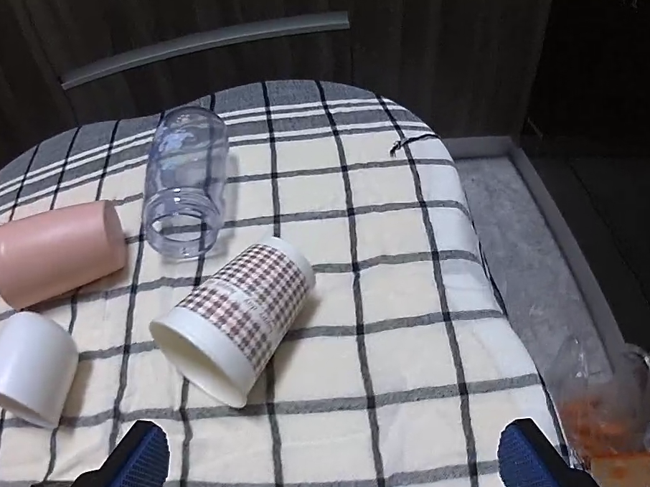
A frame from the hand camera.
Judging by the image, which way, down or up, should the pink cup at (45, 255) go to reach the paper cup at (220, 336)?
A. up
B. down
-> B
Across the image, toward the paper cup at (220, 336), which way does the pink cup at (45, 255) need to go? Left or right?
A. right
B. left
-> A
At a 100 millimetres opening, is the paper cup at (220, 336) narrow enough for the gripper fingers?
A. Yes
B. No
-> A
